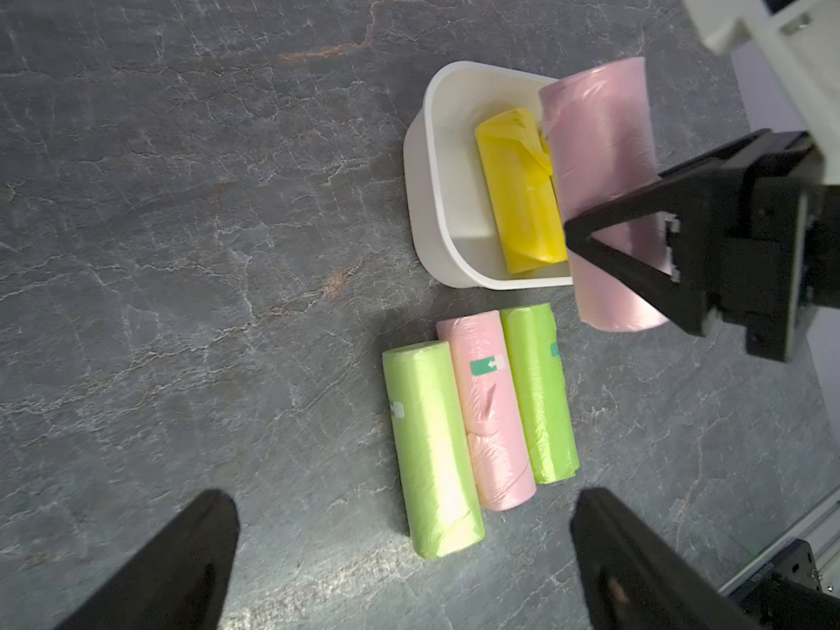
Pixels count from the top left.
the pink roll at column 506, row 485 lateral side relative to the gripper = right
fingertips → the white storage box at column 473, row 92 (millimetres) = 321
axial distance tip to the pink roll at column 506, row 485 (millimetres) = 137
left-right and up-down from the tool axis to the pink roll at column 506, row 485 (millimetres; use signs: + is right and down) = +77, +167
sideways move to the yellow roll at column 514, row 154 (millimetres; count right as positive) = +99
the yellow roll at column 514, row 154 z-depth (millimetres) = 352
